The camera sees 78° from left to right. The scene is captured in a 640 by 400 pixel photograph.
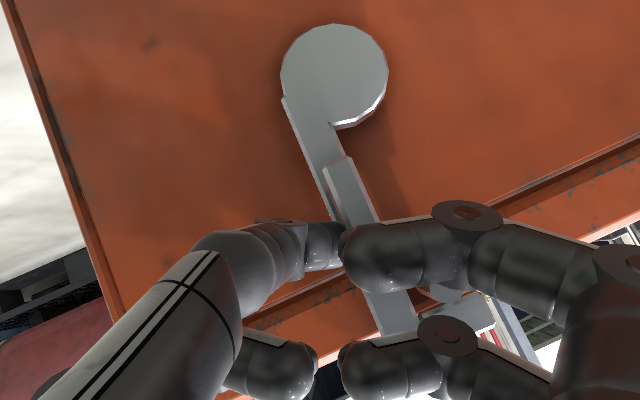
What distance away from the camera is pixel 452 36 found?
0.587ft

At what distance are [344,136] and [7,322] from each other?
2234 millimetres

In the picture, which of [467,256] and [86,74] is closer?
[467,256]

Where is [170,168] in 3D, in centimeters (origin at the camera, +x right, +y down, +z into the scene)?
(-6.7, -1.4, 17.8)

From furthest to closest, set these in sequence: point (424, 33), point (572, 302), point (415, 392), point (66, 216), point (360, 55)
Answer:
point (66, 216)
point (424, 33)
point (360, 55)
point (415, 392)
point (572, 302)

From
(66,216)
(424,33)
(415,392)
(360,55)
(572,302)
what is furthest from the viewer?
(66,216)

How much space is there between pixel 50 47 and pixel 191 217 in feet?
0.36

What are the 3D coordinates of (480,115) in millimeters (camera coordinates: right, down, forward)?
(70, -37, 173)

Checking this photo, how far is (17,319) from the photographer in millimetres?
1788

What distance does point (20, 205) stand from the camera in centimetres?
113.2

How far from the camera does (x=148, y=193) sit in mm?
177

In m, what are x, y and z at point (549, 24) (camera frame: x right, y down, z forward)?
(0.103, -0.079, 0.177)

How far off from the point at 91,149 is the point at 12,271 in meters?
1.91

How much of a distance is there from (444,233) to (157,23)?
172 mm

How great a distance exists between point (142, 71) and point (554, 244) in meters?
0.18

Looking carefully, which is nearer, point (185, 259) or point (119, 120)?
point (185, 259)

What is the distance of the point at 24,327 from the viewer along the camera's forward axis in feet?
7.12

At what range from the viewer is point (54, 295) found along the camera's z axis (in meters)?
1.71

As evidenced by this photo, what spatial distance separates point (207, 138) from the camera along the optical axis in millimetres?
179

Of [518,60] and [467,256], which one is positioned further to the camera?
[518,60]

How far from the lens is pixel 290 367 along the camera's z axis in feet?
0.33

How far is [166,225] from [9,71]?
0.71 metres

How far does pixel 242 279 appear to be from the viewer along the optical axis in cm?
7.6
